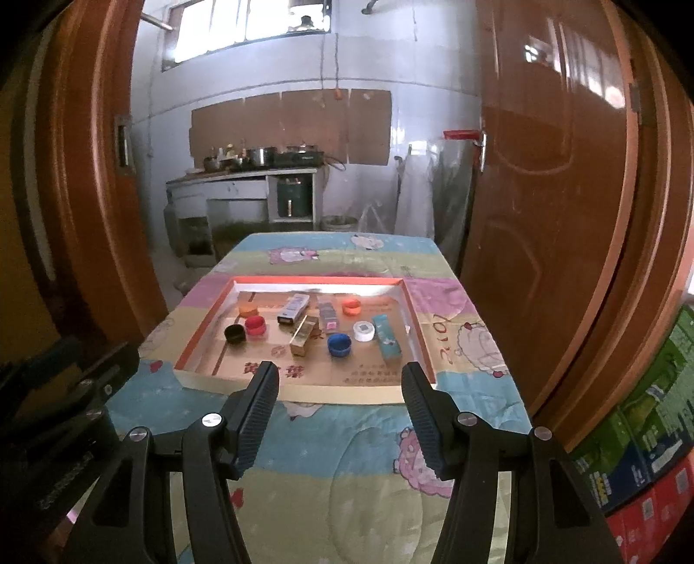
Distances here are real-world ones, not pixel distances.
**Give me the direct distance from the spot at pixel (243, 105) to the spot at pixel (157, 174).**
Around 1.15 m.

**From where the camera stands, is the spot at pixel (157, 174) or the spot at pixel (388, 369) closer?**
The spot at pixel (388, 369), it seems.

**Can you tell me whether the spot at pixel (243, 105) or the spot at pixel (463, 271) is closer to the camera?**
It looks like the spot at pixel (463, 271) is nearer.

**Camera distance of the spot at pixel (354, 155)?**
1.96 m or so.

